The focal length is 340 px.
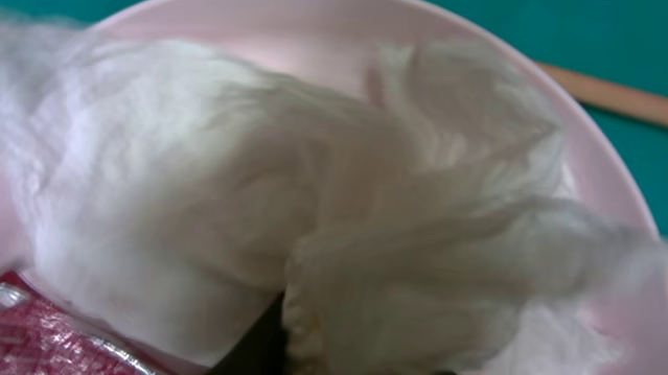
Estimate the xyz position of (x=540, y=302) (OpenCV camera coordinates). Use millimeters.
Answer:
(52, 29, 84)

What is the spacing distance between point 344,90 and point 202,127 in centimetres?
4.0

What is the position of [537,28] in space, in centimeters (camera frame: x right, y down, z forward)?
(5.6, -4.4, 9.3)

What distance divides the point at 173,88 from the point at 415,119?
0.210 ft

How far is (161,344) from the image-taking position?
0.311 ft

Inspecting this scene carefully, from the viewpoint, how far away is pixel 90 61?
8.6cm

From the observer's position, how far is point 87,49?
0.087 metres

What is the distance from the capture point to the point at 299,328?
76 millimetres

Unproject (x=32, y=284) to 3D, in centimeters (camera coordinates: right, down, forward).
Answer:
(-8.3, 2.7, 9.2)

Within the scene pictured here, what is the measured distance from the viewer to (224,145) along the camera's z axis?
0.301 feet

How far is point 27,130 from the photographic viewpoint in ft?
0.287

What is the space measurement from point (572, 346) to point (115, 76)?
137 millimetres

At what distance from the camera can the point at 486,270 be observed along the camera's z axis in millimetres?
84

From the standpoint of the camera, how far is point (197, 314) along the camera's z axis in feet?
0.307

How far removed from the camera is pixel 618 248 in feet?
0.255

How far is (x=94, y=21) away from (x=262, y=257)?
0.086 metres

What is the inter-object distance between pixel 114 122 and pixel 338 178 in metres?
0.062
